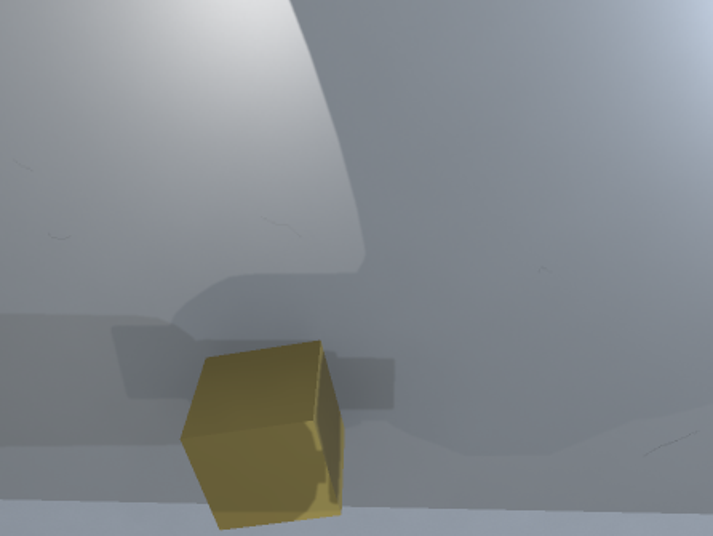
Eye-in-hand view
(1) Along the viewing direction, how far away is the block at pixel 267,437, in centimetres? Reply in plain English.
Solution: Depth: 15 centimeters.
(2) Is the surface at 429,415 less than 8 centimeters out from the lens?
Solution: Nope.
(3) i need the depth for the surface at 85,525
(in centimetres) Reply in plain English.
Solution: Its depth is about 21 centimeters.
(4) What is the distance between the camera and the surface at 144,178, in centimetres? Reply in plain English.
Solution: It's about 16 centimeters away.
(5) The surface at 155,352 or the surface at 525,20: which one is farther away from the camera? Reply in plain English.
Solution: I'd go with the surface at 155,352.
(6) Tell me how far into the scene the surface at 23,207 sits, measured from the camera. (in centimetres) Reply in plain English.
Solution: Depth: 16 centimeters.
(7) Along the viewing direction, how far away is the surface at 131,80, in centimetres? Reply in plain English.
Solution: 15 centimeters or so.
